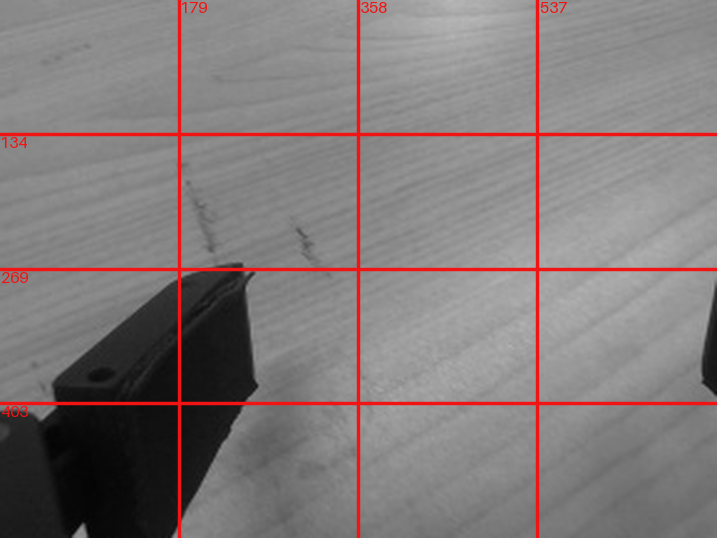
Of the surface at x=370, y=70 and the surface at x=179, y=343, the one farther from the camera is the surface at x=370, y=70.
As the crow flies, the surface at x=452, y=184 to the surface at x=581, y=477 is 0.077 meters.
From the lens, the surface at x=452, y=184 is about 0.142 meters away.
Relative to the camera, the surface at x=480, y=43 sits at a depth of 0.165 meters.
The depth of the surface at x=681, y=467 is 0.108 meters.
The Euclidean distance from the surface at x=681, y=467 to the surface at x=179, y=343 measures 0.103 meters.
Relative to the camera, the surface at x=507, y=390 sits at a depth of 0.117 meters.
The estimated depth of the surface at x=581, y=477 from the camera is 0.108 meters.
